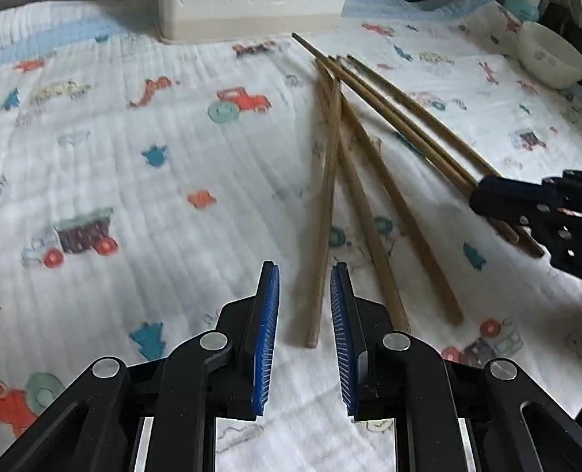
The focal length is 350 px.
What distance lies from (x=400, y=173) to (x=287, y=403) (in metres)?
0.16

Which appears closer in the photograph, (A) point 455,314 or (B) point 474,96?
(A) point 455,314

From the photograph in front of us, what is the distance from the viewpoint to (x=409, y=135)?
0.776ft

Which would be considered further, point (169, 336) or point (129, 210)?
point (129, 210)

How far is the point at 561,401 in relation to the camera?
5.65 inches

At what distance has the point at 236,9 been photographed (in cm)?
26.2

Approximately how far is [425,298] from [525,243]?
10.1 cm

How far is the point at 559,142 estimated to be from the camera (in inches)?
11.85

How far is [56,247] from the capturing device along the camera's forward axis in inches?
6.00

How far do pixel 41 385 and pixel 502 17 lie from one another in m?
0.67

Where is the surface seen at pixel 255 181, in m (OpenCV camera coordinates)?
(-0.020, -0.031, 0.198)

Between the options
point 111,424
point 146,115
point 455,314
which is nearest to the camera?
point 111,424

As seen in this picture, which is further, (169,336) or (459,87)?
(459,87)

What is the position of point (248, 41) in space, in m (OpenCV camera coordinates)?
(-0.041, -0.176, 0.287)

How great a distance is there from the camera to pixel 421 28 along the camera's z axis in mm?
396

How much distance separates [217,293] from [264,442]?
7.0 cm

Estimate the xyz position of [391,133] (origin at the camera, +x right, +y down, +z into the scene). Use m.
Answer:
(0.072, -0.073, 0.240)

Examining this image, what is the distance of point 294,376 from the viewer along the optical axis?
144mm

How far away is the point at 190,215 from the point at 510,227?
0.21 meters

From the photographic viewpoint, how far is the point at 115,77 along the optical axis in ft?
0.76

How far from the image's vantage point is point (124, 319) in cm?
14.3

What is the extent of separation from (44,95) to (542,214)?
1.137 ft

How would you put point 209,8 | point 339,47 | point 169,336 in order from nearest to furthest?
1. point 169,336
2. point 209,8
3. point 339,47
